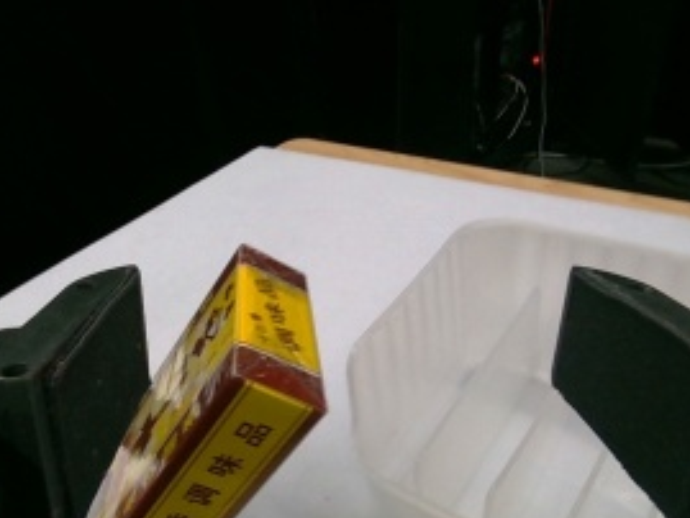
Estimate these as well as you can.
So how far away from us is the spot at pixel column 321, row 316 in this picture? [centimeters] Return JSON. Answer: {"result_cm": 38.8}
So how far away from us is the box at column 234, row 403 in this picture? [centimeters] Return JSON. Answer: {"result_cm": 11.2}
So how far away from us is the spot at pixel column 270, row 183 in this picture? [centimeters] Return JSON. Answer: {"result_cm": 57.8}
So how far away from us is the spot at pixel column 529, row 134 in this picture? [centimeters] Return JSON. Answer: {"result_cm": 199.5}
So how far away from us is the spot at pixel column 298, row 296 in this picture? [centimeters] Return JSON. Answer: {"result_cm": 15.3}
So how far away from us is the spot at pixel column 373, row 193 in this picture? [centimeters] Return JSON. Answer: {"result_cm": 53.2}
